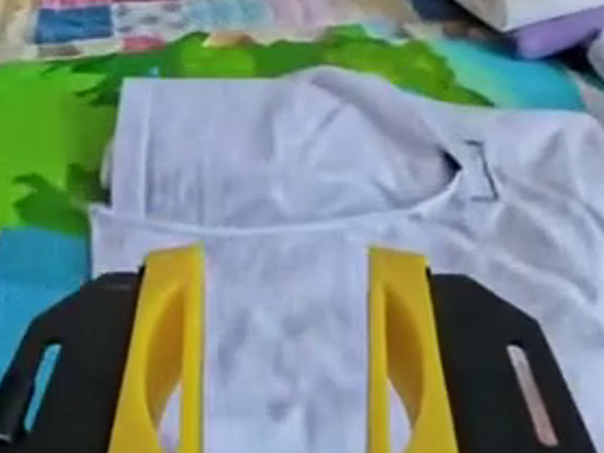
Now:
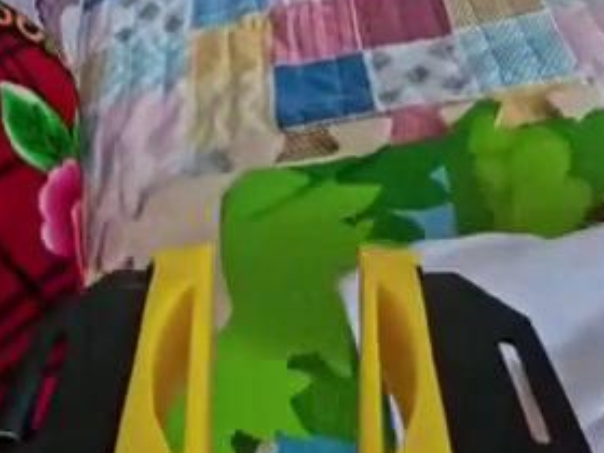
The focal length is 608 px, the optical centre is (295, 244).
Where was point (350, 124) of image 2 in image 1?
[91, 41]
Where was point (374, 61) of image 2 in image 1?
[118, 10]
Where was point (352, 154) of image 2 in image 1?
[89, 56]
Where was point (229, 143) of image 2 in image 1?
out of view
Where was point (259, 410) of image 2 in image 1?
out of view
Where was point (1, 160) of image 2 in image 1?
out of view
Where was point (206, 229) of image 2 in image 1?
out of view
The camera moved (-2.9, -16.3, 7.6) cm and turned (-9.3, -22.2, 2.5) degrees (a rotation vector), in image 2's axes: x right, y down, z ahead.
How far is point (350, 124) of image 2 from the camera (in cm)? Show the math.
Match in image 1: (91, 41)
Lens distortion: too large to triangulate
Depth ~ 39.7 cm
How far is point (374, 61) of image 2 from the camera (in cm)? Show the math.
Match in image 1: (118, 10)
Lens distortion: too large to triangulate
Depth ~ 43.4 cm
